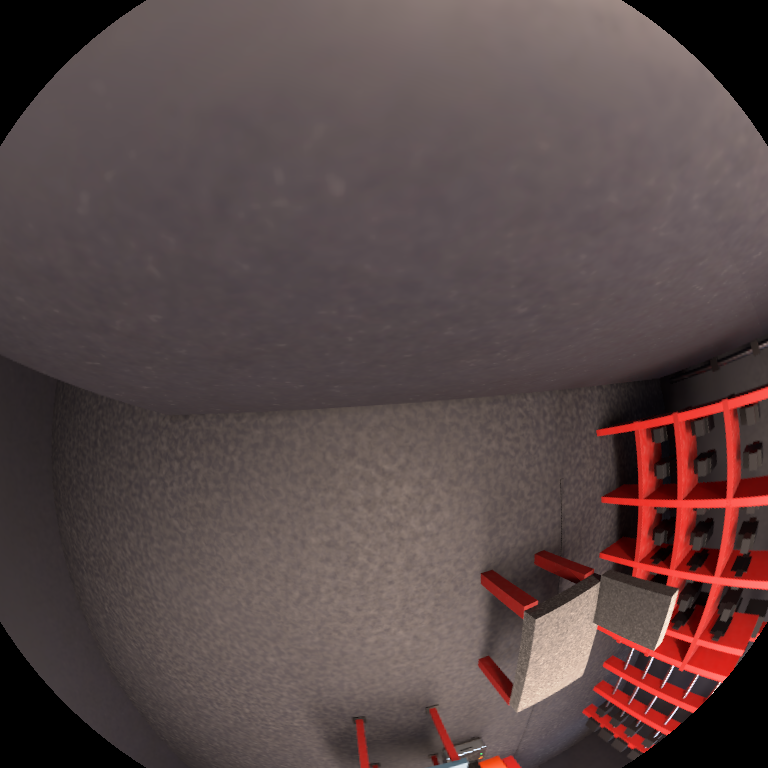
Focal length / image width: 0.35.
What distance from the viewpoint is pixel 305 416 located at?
5.579ft

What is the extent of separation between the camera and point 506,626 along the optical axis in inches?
57.11

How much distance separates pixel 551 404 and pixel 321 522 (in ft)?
6.472

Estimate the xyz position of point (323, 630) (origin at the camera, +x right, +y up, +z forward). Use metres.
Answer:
(-0.425, -1.733, 1.324)

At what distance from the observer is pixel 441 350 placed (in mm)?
848

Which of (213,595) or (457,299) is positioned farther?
(213,595)

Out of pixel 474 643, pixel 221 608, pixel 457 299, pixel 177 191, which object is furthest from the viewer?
pixel 474 643

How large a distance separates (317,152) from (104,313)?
22.16 inches

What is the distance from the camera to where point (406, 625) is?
55.31 inches

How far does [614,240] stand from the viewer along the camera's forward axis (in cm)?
31.4

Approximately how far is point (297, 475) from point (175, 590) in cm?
149.9

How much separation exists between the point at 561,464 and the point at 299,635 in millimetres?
2426

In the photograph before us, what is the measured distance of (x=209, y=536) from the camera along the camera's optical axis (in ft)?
4.573

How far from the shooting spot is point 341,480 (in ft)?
5.352

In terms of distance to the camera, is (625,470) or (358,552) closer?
(358,552)

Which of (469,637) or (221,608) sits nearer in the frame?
(221,608)

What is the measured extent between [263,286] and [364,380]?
73.0cm

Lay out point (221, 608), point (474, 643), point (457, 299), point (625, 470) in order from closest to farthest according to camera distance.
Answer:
1. point (457, 299)
2. point (221, 608)
3. point (474, 643)
4. point (625, 470)

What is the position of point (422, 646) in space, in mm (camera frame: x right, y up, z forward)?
(291, -1981, 1359)

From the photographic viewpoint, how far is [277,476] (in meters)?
1.580

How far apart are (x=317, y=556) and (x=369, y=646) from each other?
2.863 ft

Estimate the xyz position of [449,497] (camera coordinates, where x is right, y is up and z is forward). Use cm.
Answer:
(44.1, -76.4, 168.9)

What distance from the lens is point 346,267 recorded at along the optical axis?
412 mm
